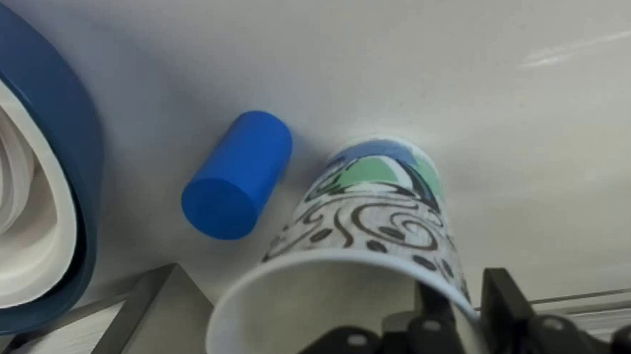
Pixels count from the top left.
In pixel coordinates with the origin at the top-left and y increasing downward, which has the larger y value: the cup or the blue cylinder at pixel x=230, y=187?
the cup
If you swept your eyes down from the top edge of the picture, which of the cup or the blue cylinder at pixel x=230, y=187 would you come to first?
the blue cylinder
A tray lid slides in from the camera's right side. Which is hidden last: the cup or the blue cylinder at pixel x=230, y=187?
the blue cylinder
If a robot asked for the leftmost of the cup and the blue cylinder at pixel x=230, y=187 picked the cup, did it make a mistake?
yes
